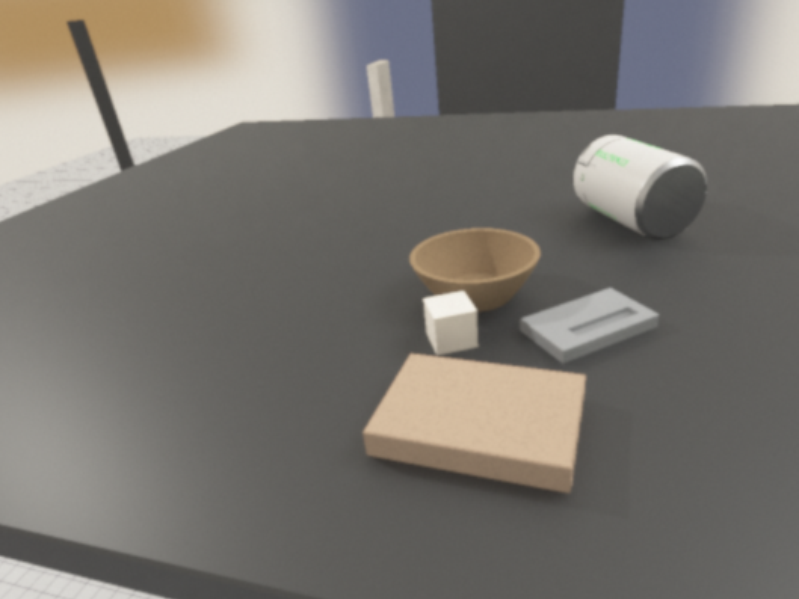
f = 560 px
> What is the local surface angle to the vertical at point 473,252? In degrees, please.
31
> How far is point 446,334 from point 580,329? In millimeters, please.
93
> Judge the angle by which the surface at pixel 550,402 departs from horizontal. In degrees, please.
0
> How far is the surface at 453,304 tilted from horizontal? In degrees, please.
0
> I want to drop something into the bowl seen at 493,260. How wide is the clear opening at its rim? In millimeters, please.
93
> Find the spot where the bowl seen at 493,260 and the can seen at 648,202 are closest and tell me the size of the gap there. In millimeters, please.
109
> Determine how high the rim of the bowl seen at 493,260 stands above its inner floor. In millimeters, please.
32
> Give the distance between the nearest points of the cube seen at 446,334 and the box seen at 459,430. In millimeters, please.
25
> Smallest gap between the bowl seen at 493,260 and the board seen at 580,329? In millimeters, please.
25
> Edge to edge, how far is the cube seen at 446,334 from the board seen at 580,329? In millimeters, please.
35
